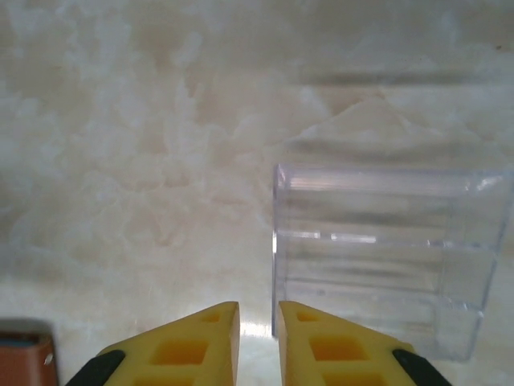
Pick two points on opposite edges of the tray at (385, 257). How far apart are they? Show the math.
Physical size ≈ 14.0 cm
Edges: (273, 259), (496, 265)
Apparent size = √((496 - 273)² + (265 - 259)²) = 223 px
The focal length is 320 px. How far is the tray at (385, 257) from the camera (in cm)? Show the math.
Distance = focal length · physical size / apparent size = 320 · 14.0 / 223 = 20.1 cm
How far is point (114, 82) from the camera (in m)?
0.220
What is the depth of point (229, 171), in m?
0.215
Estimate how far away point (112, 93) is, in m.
0.221
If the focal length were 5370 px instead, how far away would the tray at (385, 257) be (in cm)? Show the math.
Distance = focal length · physical size / apparent size = 5370 · 14.0 / 223 = 337.1 cm
